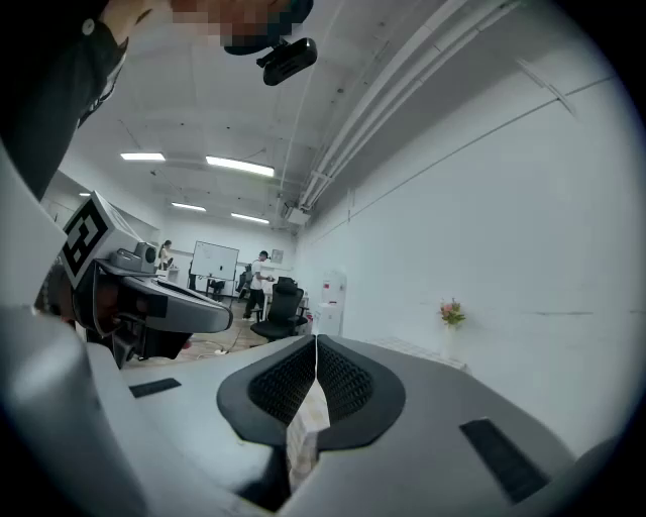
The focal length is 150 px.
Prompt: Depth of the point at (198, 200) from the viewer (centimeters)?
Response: The point at (198, 200) sits about 427.2 centimeters away.

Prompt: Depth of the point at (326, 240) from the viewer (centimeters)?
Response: The point at (326, 240) sits about 304.1 centimeters away.

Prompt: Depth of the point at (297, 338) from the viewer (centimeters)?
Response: The point at (297, 338) sits about 10.1 centimeters away.

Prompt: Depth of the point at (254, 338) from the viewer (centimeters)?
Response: The point at (254, 338) sits about 236.5 centimeters away.

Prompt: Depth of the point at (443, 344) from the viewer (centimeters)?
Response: The point at (443, 344) sits about 68.6 centimeters away.

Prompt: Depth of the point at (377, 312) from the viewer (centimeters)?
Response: The point at (377, 312) sits about 138.1 centimeters away.

